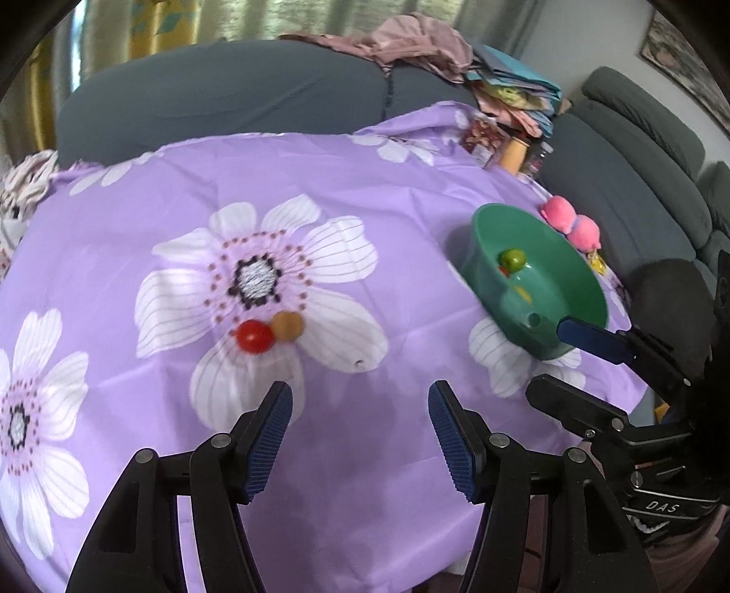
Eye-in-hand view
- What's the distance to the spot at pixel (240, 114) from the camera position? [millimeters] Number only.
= 408
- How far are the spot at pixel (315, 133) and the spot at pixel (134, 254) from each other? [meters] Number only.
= 0.454
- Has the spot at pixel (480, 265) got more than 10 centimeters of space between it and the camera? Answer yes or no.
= Yes.
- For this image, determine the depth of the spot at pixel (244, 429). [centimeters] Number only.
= 8.1
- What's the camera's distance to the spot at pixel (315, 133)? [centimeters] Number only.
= 50.3
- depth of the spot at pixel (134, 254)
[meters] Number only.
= 0.209
